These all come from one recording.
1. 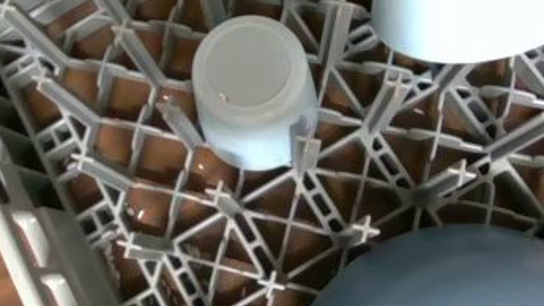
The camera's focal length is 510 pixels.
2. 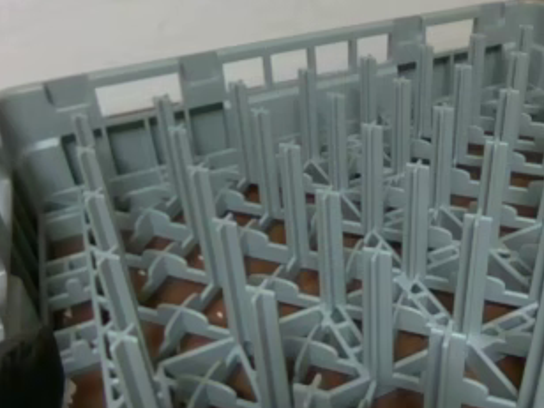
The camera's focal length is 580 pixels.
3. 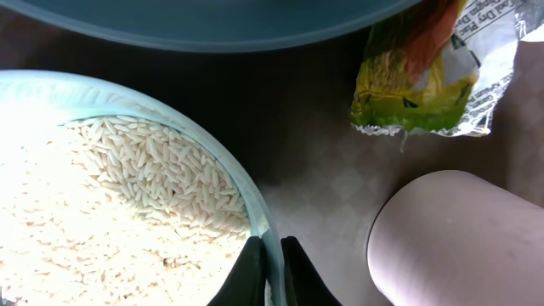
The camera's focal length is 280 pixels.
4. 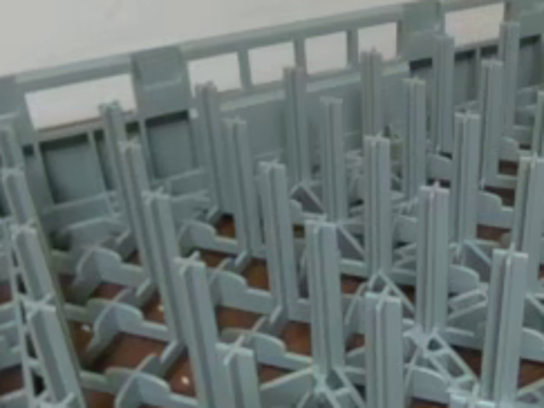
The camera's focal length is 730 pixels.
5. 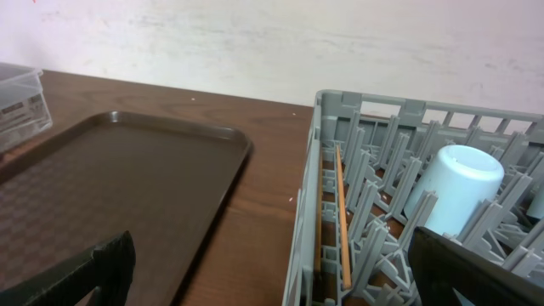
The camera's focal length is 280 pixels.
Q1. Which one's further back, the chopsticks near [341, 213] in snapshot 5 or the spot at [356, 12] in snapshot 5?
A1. the spot at [356, 12] in snapshot 5

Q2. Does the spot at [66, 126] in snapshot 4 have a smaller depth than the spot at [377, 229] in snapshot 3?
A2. no

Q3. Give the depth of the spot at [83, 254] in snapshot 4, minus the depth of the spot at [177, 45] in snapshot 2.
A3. -18.7cm

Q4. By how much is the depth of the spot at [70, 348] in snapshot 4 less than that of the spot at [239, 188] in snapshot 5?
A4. 10.4cm

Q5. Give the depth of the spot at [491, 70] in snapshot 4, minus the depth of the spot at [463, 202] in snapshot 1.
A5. 11.2cm

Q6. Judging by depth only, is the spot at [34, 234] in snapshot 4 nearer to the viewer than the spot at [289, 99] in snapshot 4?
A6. yes

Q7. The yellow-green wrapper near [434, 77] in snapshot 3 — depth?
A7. around 6.6cm

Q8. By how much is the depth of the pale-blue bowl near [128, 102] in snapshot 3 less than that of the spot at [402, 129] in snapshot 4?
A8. 37.8cm

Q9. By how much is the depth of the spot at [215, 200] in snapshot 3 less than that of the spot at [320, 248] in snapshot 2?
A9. 21.5cm

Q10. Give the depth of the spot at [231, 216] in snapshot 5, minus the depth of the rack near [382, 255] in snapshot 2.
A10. 9.5cm

